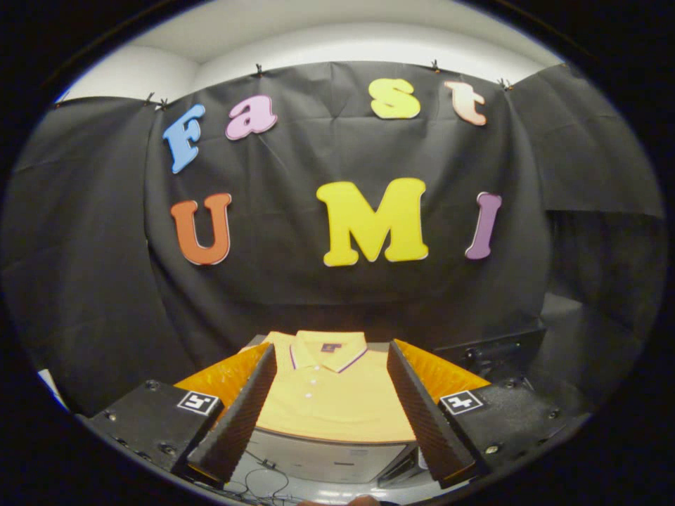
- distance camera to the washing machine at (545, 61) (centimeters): washing machine not visible
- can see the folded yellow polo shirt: true
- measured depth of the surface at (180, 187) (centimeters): 73.9
